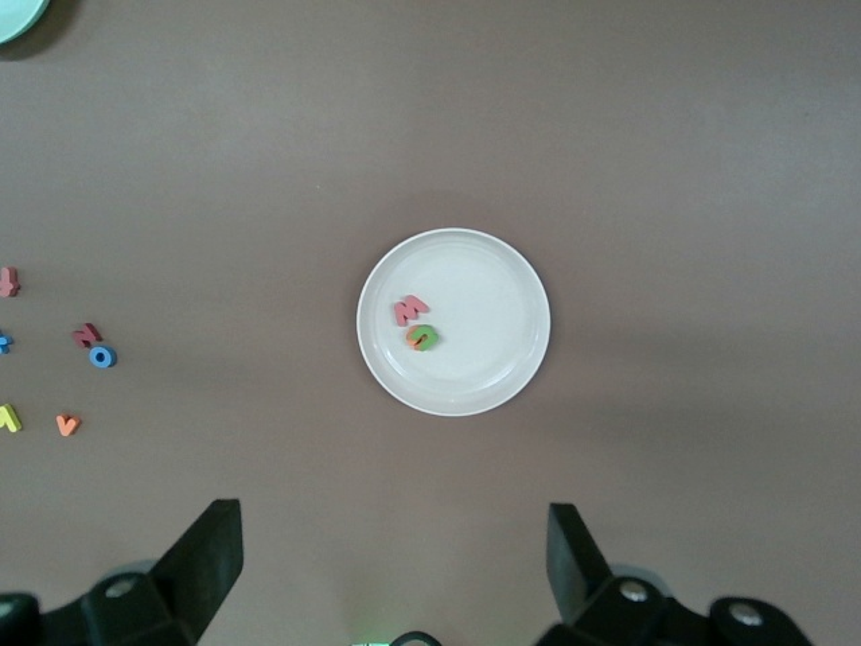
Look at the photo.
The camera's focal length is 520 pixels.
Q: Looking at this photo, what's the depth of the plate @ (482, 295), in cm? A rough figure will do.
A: Roughly 55 cm.
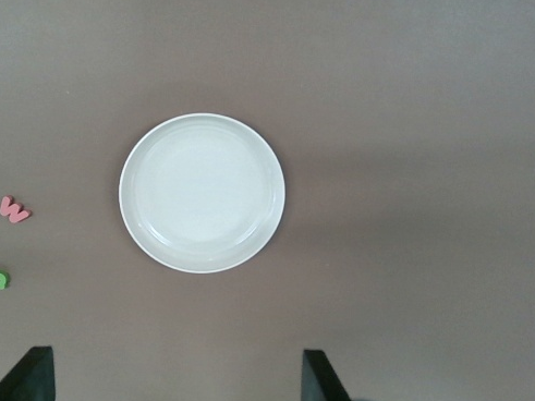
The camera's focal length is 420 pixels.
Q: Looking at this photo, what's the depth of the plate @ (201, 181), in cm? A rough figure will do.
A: Roughly 52 cm.
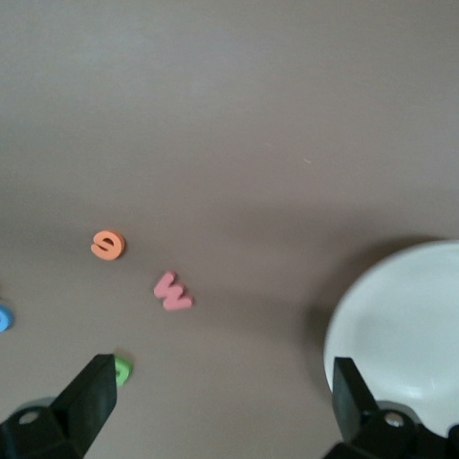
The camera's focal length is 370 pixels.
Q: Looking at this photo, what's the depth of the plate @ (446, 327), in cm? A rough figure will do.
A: Roughly 33 cm.
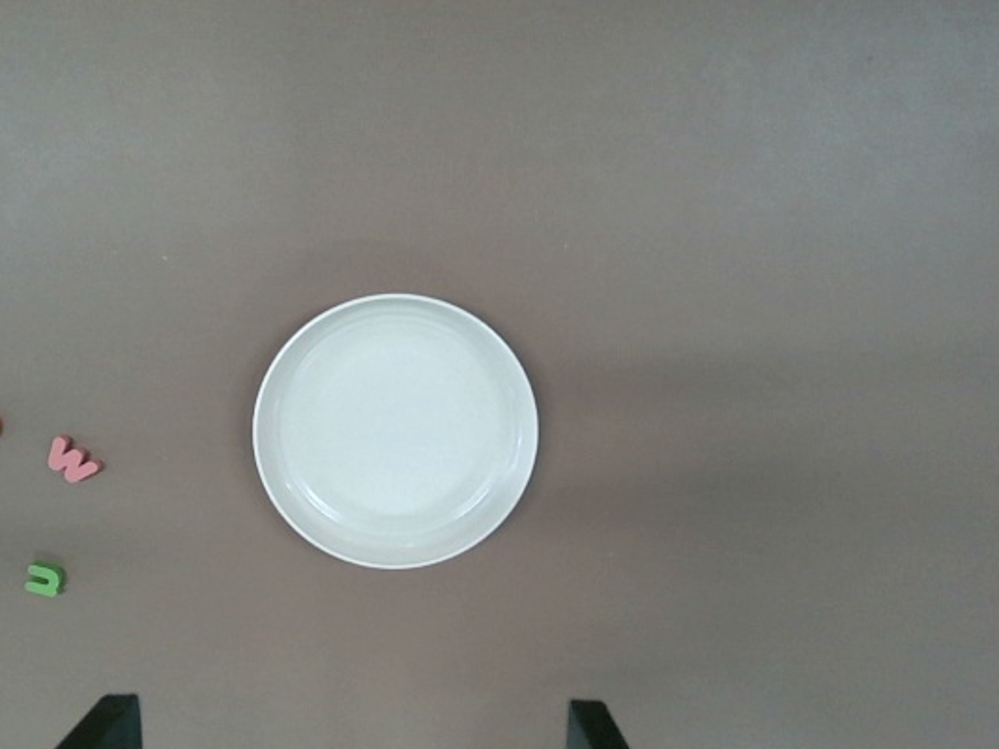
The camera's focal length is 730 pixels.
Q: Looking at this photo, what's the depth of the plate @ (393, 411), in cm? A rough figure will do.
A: Roughly 52 cm.
